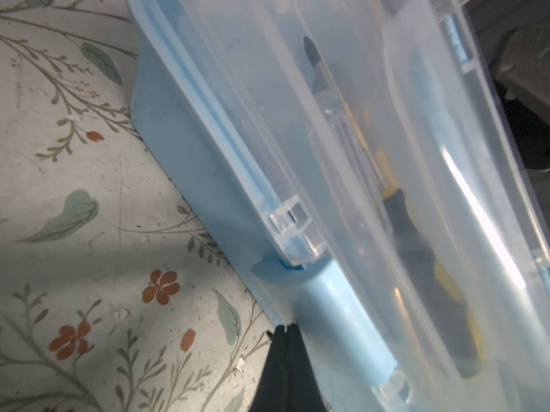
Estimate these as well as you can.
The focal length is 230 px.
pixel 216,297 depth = 5.4 in
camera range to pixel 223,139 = 3.0 in
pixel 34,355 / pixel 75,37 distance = 5.4 in
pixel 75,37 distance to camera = 4.9 in
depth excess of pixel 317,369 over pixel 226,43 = 2.0 in
